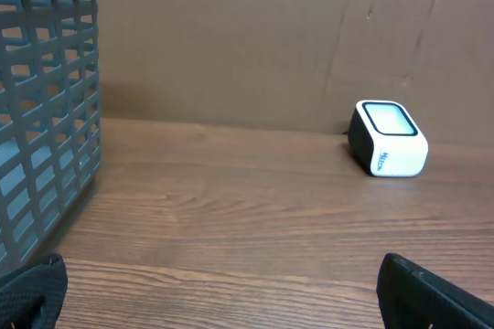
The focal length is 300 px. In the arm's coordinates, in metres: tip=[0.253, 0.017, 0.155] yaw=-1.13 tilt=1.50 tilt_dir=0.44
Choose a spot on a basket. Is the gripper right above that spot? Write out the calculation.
Basket: at (6, 129)
Going straight down, the gripper lands: below the image
Error right in the image: about -0.142 m
Error up in the image: about 0.118 m
Image right, in the arm's axes = (cos(yaw), sin(yaw)) = (cos(-1.13), sin(-1.13)) = (0.427, -0.904)
Image up, in the arm's axes = (-sin(yaw), cos(yaw)) = (0.904, 0.427)
Move = error right * image right + error up * image up = -0.142 * (0.427, -0.904) + 0.118 * (0.904, 0.427) = (0.046, 0.179) m
Goal = tip + move = (0.253, 0.017) + (0.046, 0.179) = (0.299, 0.196) m
Distance to move = sqrt(0.046^2 + 0.179^2) = 0.185 m
Lined up (within 0.02 m)? 0.185 >= 0.02, so no
